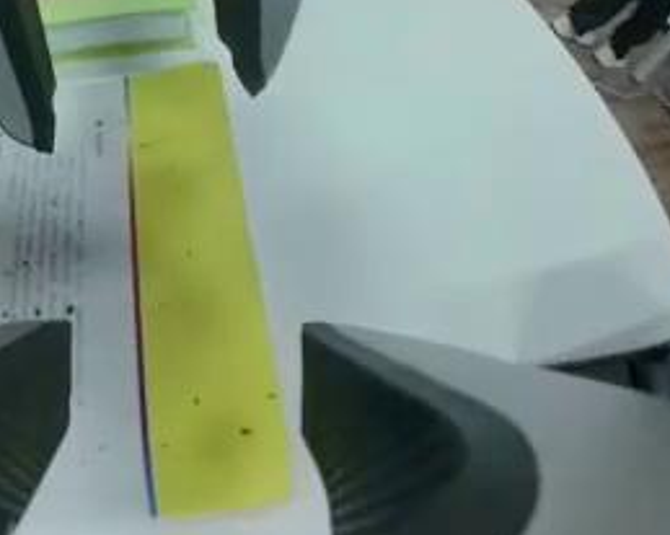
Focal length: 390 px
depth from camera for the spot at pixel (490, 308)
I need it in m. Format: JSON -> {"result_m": 0.21}
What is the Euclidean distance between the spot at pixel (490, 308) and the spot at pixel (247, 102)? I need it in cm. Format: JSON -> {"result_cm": 17}
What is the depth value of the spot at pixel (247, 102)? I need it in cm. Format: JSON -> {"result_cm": 20}
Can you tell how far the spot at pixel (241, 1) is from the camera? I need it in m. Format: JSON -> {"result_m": 0.11}
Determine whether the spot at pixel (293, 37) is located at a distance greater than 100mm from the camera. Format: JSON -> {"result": true}
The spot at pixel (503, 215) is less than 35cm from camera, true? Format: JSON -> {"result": true}
